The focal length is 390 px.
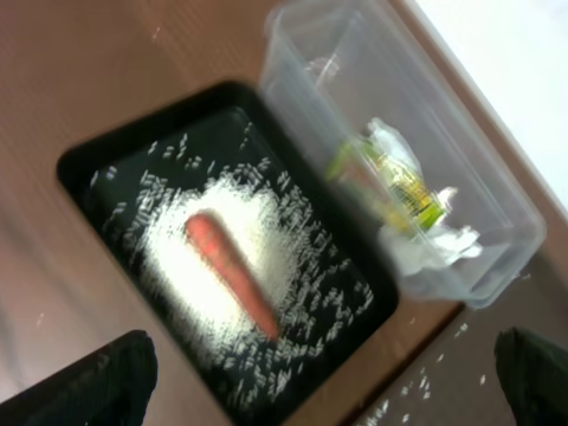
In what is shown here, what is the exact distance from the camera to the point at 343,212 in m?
0.389

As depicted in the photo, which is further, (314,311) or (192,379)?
(314,311)

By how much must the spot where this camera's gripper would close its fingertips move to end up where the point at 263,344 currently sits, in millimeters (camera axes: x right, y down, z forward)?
(-27, 84, 252)

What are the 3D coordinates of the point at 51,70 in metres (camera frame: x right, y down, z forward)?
(-0.209, -0.129, 0.368)

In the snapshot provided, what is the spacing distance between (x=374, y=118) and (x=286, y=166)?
0.133 meters

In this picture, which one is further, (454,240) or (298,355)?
(454,240)

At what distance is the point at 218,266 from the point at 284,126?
0.527 ft

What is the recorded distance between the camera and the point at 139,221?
13.74 inches

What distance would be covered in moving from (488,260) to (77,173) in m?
0.393

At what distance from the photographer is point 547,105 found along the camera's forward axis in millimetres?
458

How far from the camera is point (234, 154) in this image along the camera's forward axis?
39.2 cm

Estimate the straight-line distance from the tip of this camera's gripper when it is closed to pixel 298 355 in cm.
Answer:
27.5

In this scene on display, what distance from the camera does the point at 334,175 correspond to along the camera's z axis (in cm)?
38.0

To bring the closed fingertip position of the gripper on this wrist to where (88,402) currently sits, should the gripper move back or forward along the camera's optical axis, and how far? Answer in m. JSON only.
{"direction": "back", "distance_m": 0.020}

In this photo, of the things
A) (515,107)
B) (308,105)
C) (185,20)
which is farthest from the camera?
(515,107)

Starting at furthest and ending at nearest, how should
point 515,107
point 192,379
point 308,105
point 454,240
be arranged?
1. point 515,107
2. point 454,240
3. point 308,105
4. point 192,379

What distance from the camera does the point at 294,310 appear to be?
363mm

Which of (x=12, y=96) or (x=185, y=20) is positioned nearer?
(x=12, y=96)

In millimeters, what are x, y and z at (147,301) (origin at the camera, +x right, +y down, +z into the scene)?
(-113, 74, 333)

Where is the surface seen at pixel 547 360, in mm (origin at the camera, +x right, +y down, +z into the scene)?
(51, 29, 70)

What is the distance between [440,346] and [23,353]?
14.68 inches

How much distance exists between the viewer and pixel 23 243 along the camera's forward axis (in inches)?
12.74

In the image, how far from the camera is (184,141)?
1.251 ft

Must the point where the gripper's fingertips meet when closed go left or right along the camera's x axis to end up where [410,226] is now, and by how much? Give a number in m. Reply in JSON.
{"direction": "right", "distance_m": 0.101}

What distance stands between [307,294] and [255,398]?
0.101 m

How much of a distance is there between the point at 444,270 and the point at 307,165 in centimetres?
16.7

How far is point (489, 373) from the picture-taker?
1.315 ft
